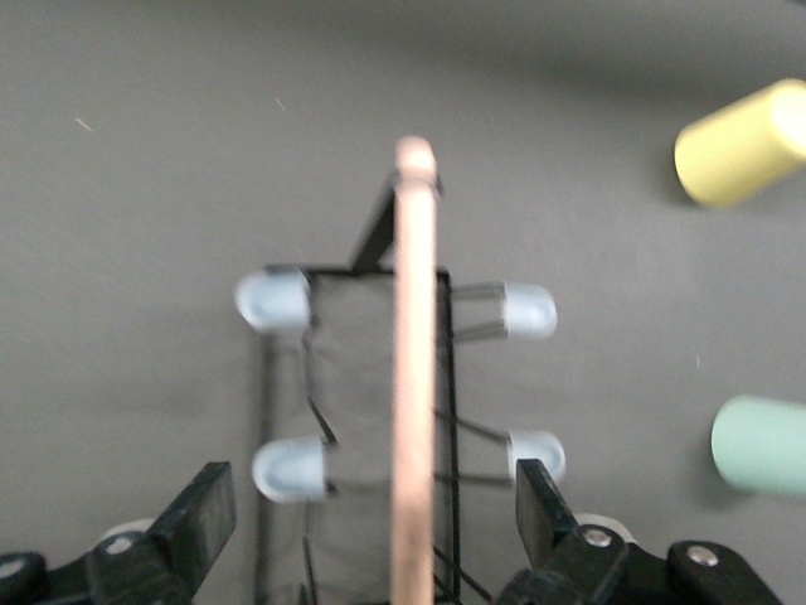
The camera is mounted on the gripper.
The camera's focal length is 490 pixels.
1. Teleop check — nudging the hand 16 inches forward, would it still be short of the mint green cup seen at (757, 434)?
No.
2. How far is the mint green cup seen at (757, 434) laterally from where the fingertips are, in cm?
27 centimeters right.
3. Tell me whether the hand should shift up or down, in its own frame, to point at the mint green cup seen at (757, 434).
Down.
